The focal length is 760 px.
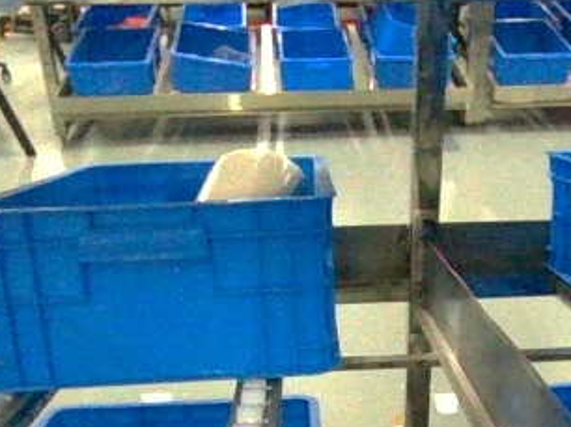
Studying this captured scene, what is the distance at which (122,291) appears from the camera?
0.656 metres

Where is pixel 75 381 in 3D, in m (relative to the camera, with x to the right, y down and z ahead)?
(-0.183, 0.149, 0.681)

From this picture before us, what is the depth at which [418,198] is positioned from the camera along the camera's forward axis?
1.013m

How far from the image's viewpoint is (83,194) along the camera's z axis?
99.2 cm

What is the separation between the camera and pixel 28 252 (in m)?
0.651

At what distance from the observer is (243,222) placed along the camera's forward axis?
2.100ft

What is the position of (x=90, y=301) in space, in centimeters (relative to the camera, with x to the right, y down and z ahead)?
(-16.2, 7.6, 65.9)

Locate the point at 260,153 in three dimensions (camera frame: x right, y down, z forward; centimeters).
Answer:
(-2.9, -7.3, 99.1)

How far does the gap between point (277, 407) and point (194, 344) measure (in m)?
0.091

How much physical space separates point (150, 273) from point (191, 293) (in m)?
0.037

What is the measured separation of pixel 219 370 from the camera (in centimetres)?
67.4

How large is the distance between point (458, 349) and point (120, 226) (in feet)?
1.261

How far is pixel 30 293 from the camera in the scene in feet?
2.161

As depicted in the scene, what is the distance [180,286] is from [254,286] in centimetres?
6.2

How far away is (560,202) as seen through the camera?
0.987 metres

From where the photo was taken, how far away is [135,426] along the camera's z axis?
120.2cm
